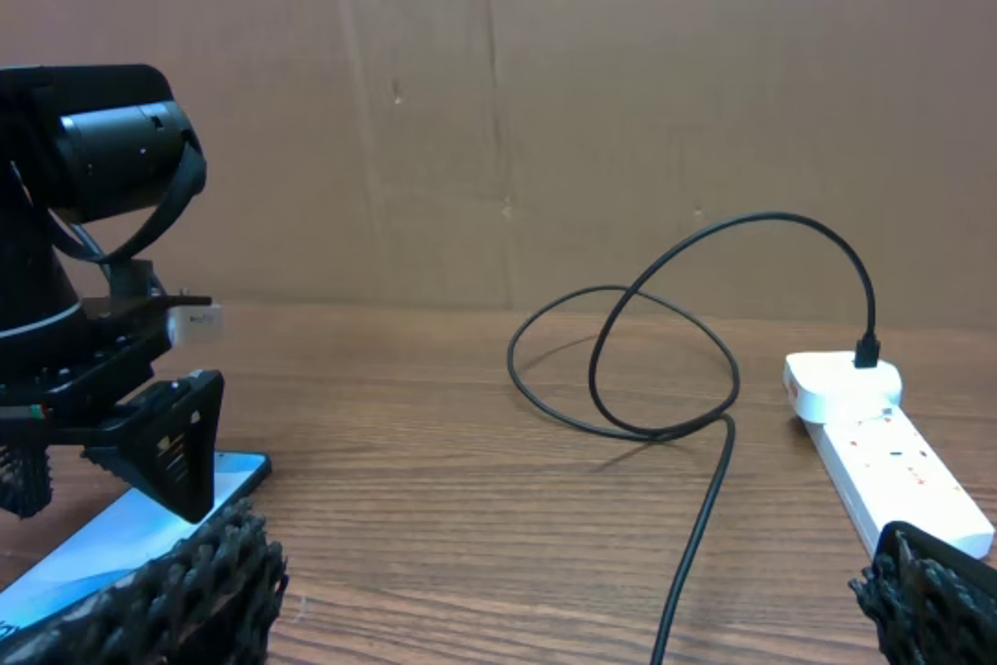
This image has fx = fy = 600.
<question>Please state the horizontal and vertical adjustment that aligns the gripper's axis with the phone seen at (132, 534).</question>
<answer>The in-plane displacement from the gripper axis to the phone seen at (132, 534) amounts to 26.4 centimeters left and 18.0 centimeters down.</answer>
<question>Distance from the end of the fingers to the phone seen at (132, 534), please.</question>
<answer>The fingertips are 37.2 centimeters from the phone seen at (132, 534).</answer>
